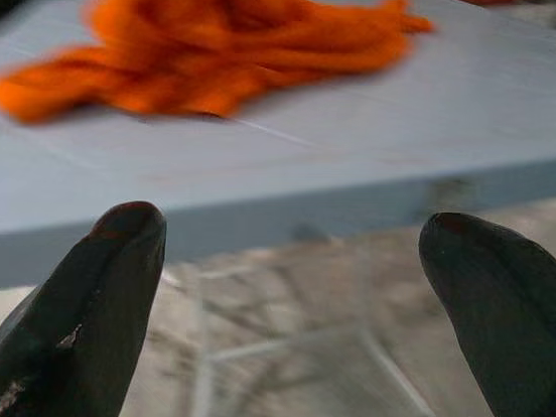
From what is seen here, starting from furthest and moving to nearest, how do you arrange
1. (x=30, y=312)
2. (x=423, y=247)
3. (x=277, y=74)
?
(x=277, y=74) → (x=423, y=247) → (x=30, y=312)

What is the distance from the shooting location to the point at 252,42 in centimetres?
32.7

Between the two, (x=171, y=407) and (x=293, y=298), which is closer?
(x=171, y=407)

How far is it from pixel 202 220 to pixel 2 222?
96 millimetres

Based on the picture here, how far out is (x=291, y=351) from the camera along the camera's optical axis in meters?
0.930

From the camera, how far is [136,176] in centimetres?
23.0

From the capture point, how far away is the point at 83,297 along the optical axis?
0.201ft

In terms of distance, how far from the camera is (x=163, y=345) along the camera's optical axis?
0.941m

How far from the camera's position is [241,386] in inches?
34.32

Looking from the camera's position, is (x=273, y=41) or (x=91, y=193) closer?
(x=91, y=193)

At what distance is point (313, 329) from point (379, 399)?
200 millimetres

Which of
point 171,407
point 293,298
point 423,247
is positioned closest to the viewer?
point 423,247

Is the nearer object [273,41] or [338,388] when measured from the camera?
[273,41]

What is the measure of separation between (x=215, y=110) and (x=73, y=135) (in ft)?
0.316

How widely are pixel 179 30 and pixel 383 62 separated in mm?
201

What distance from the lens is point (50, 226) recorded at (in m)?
0.195

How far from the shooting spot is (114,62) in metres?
0.277

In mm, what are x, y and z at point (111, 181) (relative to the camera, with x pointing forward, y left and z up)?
(225, 93, 15)

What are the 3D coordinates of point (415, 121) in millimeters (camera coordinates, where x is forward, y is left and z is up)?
(308, -103, 66)

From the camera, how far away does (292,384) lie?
34.52 inches

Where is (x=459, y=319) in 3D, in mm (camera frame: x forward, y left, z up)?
(88, -39, -24)

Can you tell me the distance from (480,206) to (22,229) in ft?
0.883
